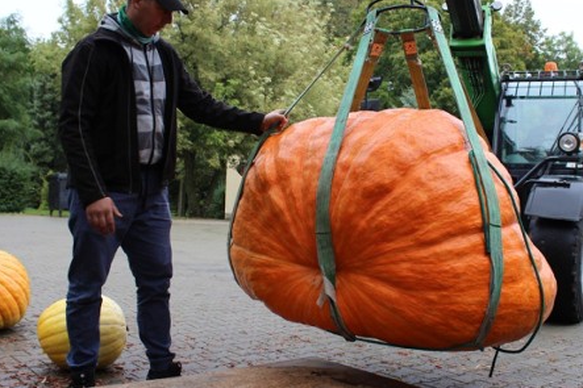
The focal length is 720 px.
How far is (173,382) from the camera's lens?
11.6 feet

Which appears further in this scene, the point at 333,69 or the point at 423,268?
the point at 333,69

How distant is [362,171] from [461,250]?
1.67 feet

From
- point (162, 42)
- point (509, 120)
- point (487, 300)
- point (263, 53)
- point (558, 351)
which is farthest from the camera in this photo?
point (263, 53)

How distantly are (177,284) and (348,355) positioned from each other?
413 cm

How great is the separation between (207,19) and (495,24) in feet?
46.9

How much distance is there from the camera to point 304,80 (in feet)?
79.9

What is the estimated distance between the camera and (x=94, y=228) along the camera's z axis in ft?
11.6

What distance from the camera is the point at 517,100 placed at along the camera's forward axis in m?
7.69

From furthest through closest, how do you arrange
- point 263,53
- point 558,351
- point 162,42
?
point 263,53 > point 558,351 > point 162,42

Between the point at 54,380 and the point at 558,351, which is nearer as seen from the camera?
the point at 54,380

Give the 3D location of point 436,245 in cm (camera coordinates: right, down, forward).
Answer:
(58, 21, 286)

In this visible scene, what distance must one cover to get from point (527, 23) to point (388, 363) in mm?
36853

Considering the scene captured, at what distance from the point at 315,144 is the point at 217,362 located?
7.44 ft

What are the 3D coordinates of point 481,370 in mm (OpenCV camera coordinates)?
(1251, 1165, 4685)

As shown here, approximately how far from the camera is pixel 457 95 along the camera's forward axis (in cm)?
310

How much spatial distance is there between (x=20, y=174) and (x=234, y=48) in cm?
957

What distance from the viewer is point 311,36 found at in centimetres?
2581

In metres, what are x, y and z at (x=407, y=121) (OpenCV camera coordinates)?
(0.50, -0.31, 3.09)

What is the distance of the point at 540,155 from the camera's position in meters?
7.37

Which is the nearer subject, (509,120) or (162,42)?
(162,42)

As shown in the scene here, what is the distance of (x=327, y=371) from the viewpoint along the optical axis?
12.4 feet

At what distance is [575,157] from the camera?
6.82 m
